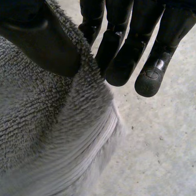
Question: I'd like the distance from the camera to the spot at <193, 150>. A rough figure will do.
Answer: 56 cm

Question: Which has more distance from the camera: the spot at <176, 78> or the spot at <101, 185>?
Answer: the spot at <176, 78>

Question: Compute the depth of the spot at <120, 89> in camera coordinates. A rough figure will do.
Answer: 61 cm

Question: How far does the spot at <156, 125> lie from the point of view of this shot? A rough figure will do.
Answer: 57 cm

Question: What's the camera depth reading for the spot at <156, 100>? A rough figure will do.
Answer: 60 cm

Question: What distance is the spot at <157, 149> from the camera at? A rough figure will do.
Answer: 55 cm

